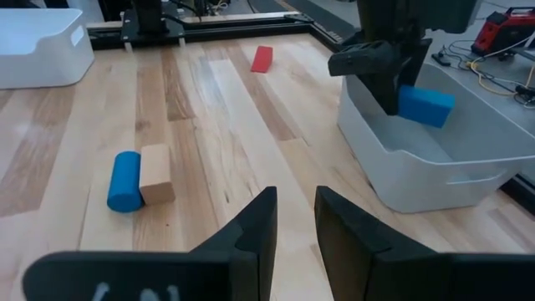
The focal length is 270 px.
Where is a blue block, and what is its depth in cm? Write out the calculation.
Pixel: (426, 105)
Edge pixels: (420, 122), (428, 89)
Span in the image = √((428 − 420)² + (122 − 89)²) = 34 px
Actual span ≈ 3.9 cm
Depth = focal length × actual span / span in the image = 270 × 3.9 / 34 = 31.0 cm
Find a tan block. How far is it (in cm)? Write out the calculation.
Pixel: (156, 191)
Edge pixels: (140, 176), (170, 172)
Span in the image = √((170 − 140)² + (176 − 172)²) = 30 px
Actual span ≈ 3.0 cm
Depth = focal length × actual span / span in the image = 270 × 3.0 / 30 = 27.0 cm
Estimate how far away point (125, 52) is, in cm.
54.7
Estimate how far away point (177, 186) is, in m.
0.297
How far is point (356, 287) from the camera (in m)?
0.068
